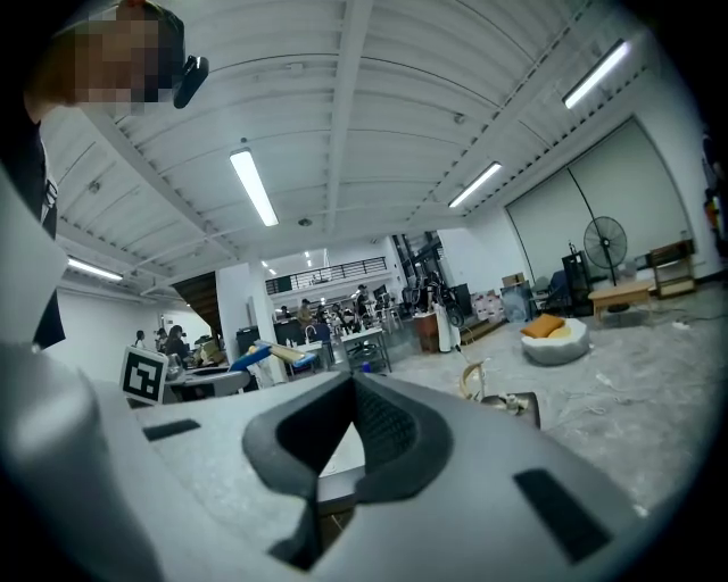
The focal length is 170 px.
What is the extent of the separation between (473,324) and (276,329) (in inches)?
163.44

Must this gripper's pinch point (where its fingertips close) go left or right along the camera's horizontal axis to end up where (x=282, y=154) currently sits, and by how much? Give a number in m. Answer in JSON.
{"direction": "left", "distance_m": 0.743}

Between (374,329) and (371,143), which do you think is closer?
(371,143)

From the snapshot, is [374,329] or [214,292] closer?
[374,329]

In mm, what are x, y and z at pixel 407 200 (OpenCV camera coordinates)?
(1002, -1709, 2918)

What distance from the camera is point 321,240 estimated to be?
3.320 m

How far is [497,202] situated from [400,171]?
3.031 meters

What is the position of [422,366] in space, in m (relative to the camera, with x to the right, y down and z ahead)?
(1.143, 1.261, 2.624)

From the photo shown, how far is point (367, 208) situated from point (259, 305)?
8.638 ft

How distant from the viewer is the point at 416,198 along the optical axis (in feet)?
9.494

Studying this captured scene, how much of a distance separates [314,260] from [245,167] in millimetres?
4022

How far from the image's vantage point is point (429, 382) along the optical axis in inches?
79.84

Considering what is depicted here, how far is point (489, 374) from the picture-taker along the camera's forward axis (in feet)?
5.365

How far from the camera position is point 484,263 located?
4002 millimetres

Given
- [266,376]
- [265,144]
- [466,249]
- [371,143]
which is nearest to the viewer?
[265,144]

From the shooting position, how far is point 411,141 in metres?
1.608

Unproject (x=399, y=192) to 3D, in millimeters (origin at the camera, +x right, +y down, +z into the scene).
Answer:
(776, -1690, 2637)

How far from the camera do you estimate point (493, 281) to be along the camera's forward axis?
3.839m

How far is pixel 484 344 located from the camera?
100.01 inches

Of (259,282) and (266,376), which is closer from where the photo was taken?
(266,376)

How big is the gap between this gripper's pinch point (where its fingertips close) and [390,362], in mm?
3531

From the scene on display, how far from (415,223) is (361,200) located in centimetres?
178.5

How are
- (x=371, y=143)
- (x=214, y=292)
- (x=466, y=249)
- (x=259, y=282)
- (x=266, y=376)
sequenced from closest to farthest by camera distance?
(x=371, y=143)
(x=266, y=376)
(x=259, y=282)
(x=214, y=292)
(x=466, y=249)

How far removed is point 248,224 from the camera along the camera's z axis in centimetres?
235.1

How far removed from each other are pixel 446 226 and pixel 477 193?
1.140 meters

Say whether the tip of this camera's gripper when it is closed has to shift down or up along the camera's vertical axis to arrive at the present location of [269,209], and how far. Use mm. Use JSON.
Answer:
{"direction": "up", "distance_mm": 1034}

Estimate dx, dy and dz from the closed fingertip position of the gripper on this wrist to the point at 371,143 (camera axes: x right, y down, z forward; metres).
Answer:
(0.201, -1.731, 1.477)
